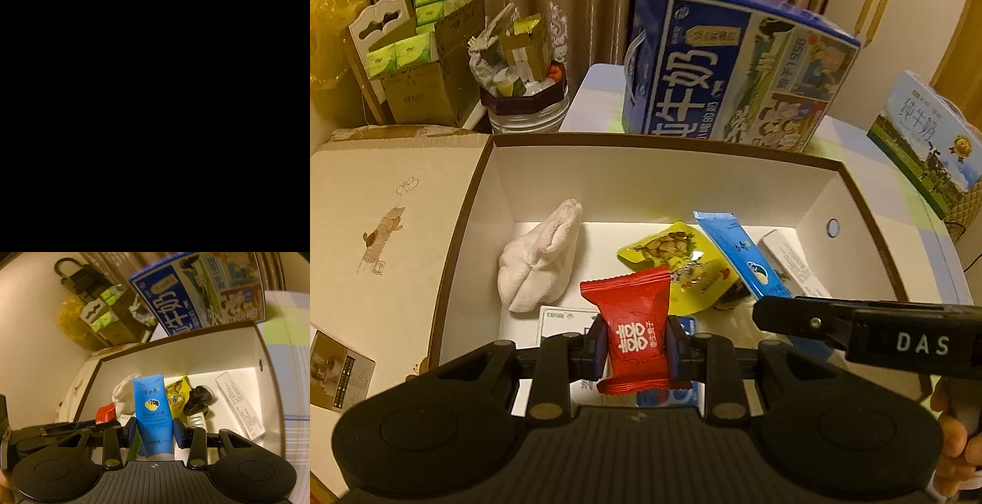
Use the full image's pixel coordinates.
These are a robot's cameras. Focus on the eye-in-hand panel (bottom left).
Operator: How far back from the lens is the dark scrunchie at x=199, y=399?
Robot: 0.242m
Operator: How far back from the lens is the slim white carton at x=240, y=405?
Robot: 0.194m
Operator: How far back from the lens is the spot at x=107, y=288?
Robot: 1.467m
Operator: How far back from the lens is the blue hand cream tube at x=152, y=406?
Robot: 0.157m
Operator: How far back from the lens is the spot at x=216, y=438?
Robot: 0.084m
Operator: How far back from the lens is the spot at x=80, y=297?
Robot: 1.191m
